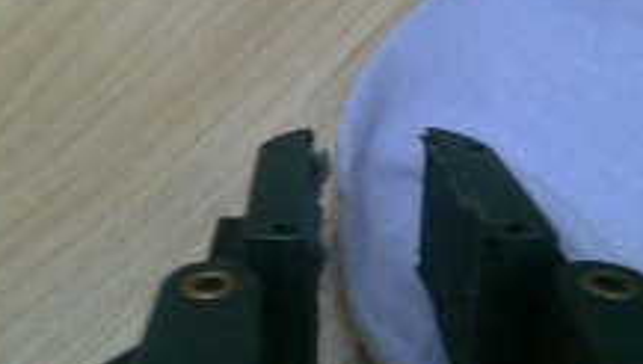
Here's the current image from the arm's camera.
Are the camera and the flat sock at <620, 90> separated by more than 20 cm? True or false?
False
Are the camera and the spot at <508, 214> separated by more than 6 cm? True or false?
True
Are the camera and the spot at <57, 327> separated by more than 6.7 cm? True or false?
True
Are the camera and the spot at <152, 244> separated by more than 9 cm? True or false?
True
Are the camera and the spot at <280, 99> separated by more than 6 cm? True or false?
True
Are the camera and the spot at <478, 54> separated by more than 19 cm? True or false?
False
